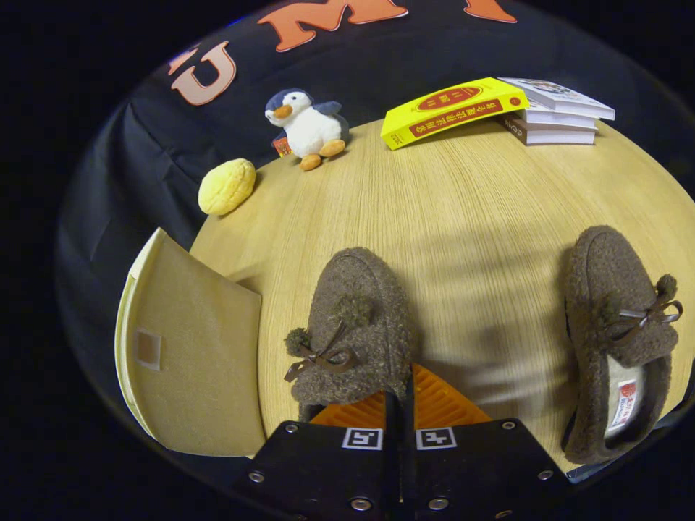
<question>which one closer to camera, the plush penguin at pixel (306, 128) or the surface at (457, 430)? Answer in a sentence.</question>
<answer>Of the surface at (457, 430) and the plush penguin at pixel (306, 128), the one nearer the lens is the surface at (457, 430).</answer>
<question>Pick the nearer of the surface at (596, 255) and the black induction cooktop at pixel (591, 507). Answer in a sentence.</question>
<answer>I don't see any black induction cooktop in this image.</answer>
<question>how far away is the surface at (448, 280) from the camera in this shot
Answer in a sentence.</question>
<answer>In this image, the depth of the surface at (448, 280) is roughly 204 mm.</answer>
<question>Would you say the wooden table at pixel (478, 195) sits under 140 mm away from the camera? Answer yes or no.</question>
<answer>No.</answer>
